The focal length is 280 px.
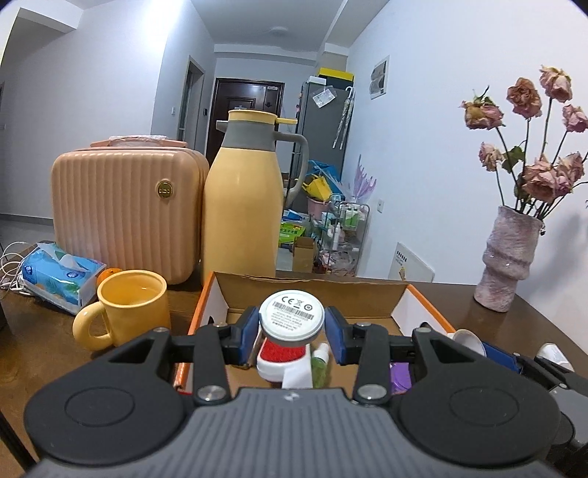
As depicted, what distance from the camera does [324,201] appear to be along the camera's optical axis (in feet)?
8.20

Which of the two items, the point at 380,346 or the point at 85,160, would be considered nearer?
the point at 380,346

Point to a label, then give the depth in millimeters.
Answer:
(292, 313), 144 millimeters

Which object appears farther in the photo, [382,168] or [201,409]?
[382,168]

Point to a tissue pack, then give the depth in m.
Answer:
(59, 278), 0.299 m

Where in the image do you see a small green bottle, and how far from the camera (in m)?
(321, 362), 0.301 m

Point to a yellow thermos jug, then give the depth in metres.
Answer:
(243, 199), 0.414 metres

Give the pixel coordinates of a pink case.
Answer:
[125,210]

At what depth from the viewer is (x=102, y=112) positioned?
81.19 inches

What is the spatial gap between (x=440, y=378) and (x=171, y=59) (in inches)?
125.29

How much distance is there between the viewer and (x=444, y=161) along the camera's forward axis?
112.8 centimetres

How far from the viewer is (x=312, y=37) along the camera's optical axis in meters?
3.08

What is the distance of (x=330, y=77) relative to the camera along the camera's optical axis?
2.70 m

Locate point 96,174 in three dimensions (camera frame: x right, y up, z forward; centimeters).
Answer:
(-32.6, 11.7, 36.0)

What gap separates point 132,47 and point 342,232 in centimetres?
276.8

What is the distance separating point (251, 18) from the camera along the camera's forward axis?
262.5cm

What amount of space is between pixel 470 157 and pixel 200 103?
386.9 centimetres

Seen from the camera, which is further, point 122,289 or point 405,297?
point 405,297

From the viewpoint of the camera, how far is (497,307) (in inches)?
20.11

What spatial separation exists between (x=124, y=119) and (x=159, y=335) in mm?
2897

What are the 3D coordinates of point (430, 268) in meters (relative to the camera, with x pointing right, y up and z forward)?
(0.650, -0.111, 1.185)

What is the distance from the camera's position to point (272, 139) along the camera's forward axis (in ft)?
1.40

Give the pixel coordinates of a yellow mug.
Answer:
[129, 307]
